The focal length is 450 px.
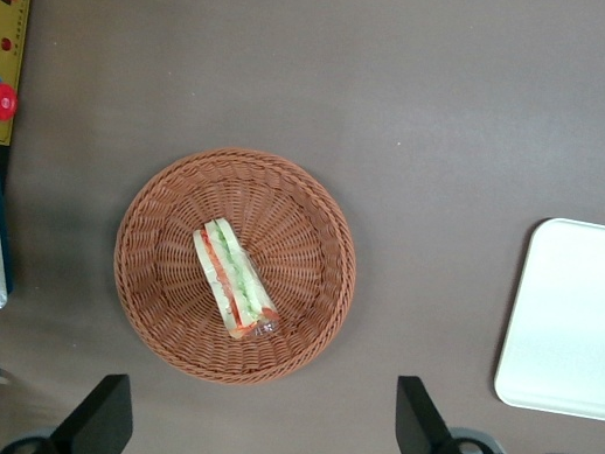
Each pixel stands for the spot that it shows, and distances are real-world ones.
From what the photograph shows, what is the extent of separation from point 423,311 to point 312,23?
396 millimetres

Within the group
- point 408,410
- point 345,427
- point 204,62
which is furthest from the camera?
point 345,427

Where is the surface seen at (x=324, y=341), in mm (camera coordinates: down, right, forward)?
(141, 26, 556)

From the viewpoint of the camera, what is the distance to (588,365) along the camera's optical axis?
0.61m

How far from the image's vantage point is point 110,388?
134mm

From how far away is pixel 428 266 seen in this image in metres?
0.60

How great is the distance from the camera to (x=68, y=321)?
2.010ft

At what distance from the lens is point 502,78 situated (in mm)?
567

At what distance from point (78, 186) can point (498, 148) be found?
0.54 m

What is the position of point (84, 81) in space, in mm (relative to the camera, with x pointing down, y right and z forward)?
(-184, -274, 570)

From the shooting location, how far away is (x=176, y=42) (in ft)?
1.85

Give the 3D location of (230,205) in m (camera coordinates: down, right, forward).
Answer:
(-0.026, -0.092, 0.578)

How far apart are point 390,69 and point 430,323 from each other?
336 millimetres

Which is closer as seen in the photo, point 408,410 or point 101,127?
point 408,410

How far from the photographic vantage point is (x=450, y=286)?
23.72 inches

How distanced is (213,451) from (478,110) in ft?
1.93

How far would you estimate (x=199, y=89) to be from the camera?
57.1 cm

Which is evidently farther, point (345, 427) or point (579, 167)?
point (345, 427)

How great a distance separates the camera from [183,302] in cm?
59.7

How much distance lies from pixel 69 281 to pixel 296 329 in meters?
0.31

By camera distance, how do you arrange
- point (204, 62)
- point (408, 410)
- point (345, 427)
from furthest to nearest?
point (345, 427), point (204, 62), point (408, 410)

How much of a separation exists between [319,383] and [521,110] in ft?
1.46

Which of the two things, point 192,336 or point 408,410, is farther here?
point 192,336
